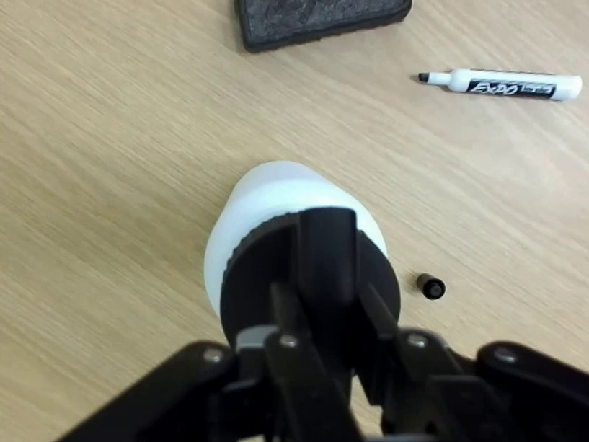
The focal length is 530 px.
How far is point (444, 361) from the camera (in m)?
0.120
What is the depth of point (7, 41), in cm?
43.2
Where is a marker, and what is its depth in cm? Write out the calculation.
Location: (505, 85)
Edge pixels: (418, 77), (581, 89)
Apparent span = √((581 - 418)² + (89 - 77)²) = 163 px
Real span ≈ 11.9 cm
Depth = focal length × real span / apparent span = 530 × 11.9 / 163 = 38.7 cm
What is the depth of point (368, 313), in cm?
14.3
